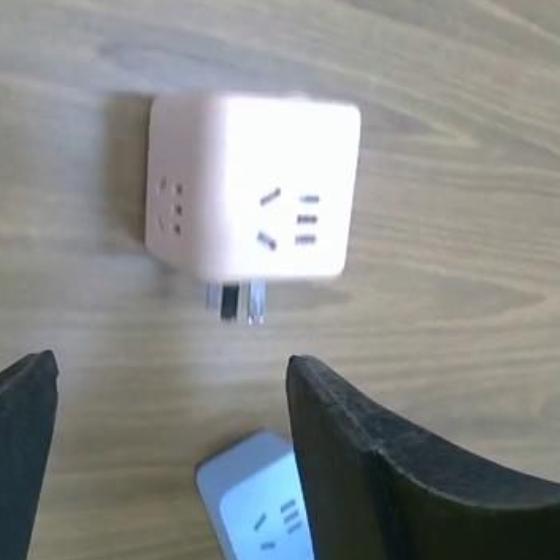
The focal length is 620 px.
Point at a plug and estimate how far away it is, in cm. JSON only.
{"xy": [249, 172], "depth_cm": 18.4}
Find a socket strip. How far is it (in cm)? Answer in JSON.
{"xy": [249, 487], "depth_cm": 25.4}
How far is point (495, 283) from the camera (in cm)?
32.2
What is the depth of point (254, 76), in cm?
23.8
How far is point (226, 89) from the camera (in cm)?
23.5
